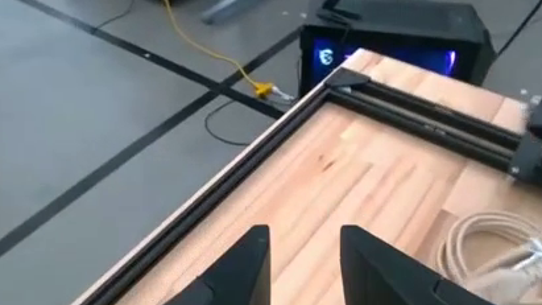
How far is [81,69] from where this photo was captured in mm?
2435

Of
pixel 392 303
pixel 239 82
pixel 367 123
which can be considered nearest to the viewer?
pixel 392 303

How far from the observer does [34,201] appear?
1718 millimetres

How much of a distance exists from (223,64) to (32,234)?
134.0cm

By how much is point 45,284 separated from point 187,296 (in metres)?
1.628

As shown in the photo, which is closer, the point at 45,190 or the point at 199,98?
the point at 45,190

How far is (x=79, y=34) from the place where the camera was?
2731 millimetres

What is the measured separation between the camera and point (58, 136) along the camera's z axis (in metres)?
2.010

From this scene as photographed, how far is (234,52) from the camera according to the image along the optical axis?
2.549 meters

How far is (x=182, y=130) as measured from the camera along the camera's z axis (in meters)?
2.031

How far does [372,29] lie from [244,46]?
1.432 meters

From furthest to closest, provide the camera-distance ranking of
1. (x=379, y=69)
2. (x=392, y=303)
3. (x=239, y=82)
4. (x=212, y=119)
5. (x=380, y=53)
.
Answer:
(x=239, y=82) → (x=212, y=119) → (x=380, y=53) → (x=379, y=69) → (x=392, y=303)

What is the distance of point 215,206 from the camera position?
58.3 centimetres

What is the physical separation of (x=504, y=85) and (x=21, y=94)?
8.395ft

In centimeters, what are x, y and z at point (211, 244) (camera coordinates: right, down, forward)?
(-7.6, 11.8, 53.9)

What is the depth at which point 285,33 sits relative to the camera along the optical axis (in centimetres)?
269.8

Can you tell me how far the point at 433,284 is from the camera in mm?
72

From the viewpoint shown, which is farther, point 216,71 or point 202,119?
point 216,71

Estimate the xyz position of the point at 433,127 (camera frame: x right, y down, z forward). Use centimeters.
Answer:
(25.4, -3.9, 67.1)

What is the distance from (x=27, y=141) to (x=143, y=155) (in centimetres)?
57.8

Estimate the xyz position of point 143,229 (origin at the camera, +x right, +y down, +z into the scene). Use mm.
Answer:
(-487, 291, 1610)

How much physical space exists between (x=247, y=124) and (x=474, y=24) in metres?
1.080

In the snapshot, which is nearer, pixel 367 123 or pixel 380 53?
pixel 367 123
